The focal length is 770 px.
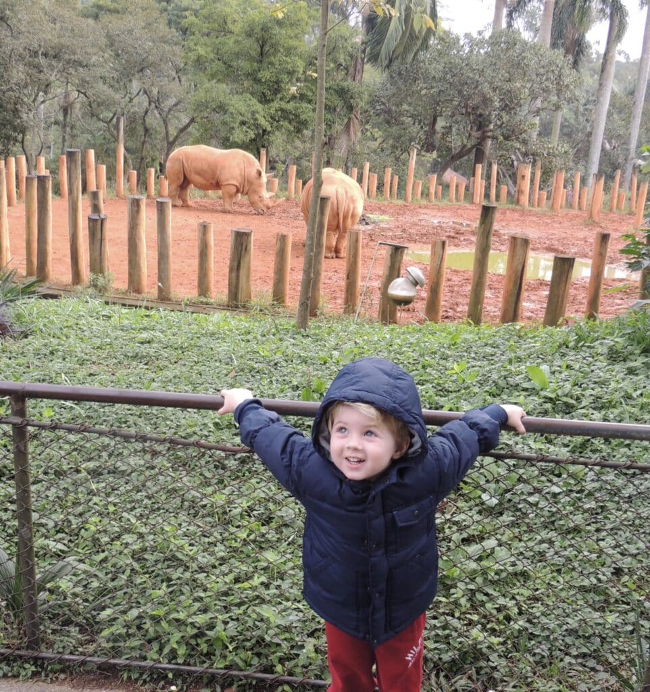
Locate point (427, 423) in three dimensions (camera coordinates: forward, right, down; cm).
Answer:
(222, 29, 22)

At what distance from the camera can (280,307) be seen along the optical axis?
8188 mm

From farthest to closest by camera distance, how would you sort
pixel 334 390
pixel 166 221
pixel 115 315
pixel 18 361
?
pixel 166 221 → pixel 115 315 → pixel 18 361 → pixel 334 390

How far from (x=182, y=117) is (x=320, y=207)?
16.6 m

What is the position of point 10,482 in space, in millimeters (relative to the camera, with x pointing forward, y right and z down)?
(3951, -1604, 698)

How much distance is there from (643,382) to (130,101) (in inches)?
756

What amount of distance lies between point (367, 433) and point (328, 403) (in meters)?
0.12

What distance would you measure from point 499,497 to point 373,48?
1998 cm

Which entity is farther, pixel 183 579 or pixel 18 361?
pixel 18 361

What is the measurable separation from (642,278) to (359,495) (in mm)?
5342

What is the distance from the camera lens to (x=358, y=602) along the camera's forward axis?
201 centimetres

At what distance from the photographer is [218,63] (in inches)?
747

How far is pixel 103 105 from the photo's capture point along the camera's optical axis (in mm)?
20344

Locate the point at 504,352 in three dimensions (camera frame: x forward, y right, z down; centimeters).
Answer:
(544, 126, 5)

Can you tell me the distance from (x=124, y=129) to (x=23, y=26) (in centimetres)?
563

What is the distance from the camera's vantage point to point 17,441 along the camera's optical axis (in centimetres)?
252

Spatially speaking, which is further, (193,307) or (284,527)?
(193,307)

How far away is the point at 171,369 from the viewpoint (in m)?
5.36

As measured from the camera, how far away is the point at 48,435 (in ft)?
14.2

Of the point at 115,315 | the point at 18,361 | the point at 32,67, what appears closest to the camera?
the point at 18,361

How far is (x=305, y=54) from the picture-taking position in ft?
64.5

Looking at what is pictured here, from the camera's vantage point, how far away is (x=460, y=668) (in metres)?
2.84

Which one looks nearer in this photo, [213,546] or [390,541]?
[390,541]
